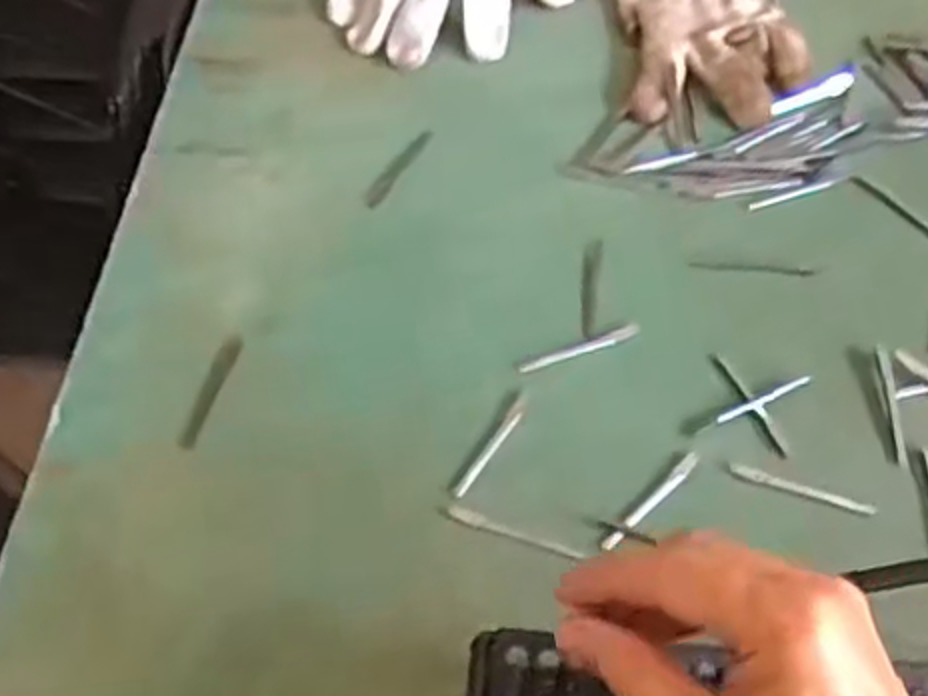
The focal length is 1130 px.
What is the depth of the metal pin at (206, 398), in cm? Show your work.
Edge pixels: (237, 334), (181, 447)
Real size ≈ 6.3 cm
Size in pixels = sqrt((237 - 181)^2 + (447 - 334)^2) = 126 px
Distance from the camera = focal length * real size / size in pixels = 1130 * 6.3 / 126 = 56.5 cm
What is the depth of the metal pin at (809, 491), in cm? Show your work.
Edge pixels: (726, 466), (874, 514)
Real size ≈ 7.2 cm
Size in pixels = sqrt((874 - 726)^2 + (514 - 466)^2) = 156 px
Distance from the camera = focal length * real size / size in pixels = 1130 * 7.2 / 156 = 52.2 cm
